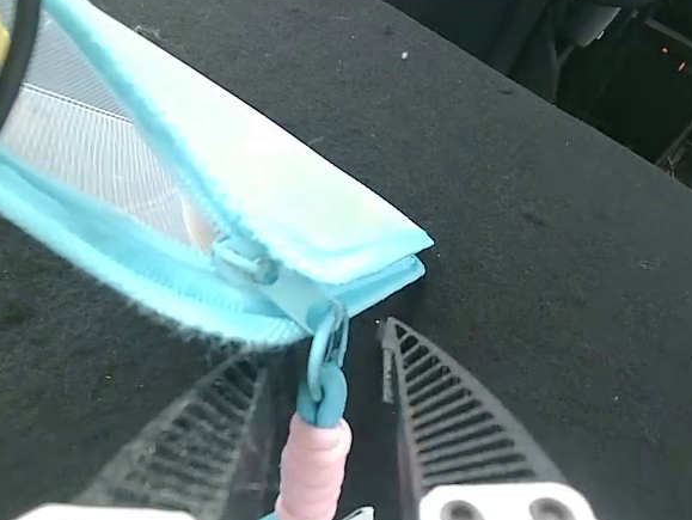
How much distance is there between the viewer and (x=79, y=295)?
22.7 centimetres

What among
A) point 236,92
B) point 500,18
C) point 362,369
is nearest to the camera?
point 362,369

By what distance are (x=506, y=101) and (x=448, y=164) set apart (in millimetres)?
94

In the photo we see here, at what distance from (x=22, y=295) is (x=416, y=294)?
0.17 meters

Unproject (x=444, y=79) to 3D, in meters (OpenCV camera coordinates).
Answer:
(0.070, -0.129, 0.387)

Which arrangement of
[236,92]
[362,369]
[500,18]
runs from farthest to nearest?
[500,18]
[236,92]
[362,369]

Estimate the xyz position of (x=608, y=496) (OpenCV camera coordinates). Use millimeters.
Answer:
(113, 102, 229)

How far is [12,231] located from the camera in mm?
238

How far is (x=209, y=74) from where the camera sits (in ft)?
1.09

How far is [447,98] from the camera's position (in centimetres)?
37.4

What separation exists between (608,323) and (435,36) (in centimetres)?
25.5

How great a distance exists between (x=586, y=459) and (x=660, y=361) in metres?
0.08

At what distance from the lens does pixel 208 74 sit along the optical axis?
33.1cm

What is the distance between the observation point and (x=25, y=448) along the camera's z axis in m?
0.19

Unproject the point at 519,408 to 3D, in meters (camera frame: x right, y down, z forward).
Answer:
(0.079, 0.068, 0.244)

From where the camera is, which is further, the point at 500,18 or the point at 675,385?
the point at 500,18

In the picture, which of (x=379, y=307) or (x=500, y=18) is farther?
(x=500, y=18)

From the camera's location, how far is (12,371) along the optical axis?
20.3 cm

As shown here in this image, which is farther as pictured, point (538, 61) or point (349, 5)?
point (538, 61)

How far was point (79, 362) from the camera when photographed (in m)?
0.21

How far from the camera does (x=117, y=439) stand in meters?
0.20

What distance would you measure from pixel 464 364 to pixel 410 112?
0.588 ft

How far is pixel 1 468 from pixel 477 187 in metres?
0.27
